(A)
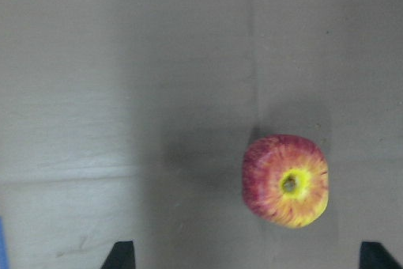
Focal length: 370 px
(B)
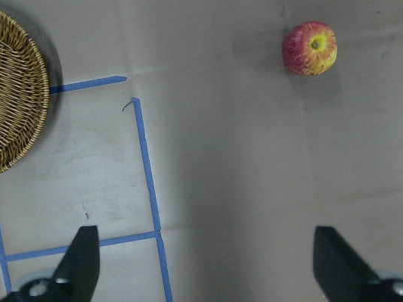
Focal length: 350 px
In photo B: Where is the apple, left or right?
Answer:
right
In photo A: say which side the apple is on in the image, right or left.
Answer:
right
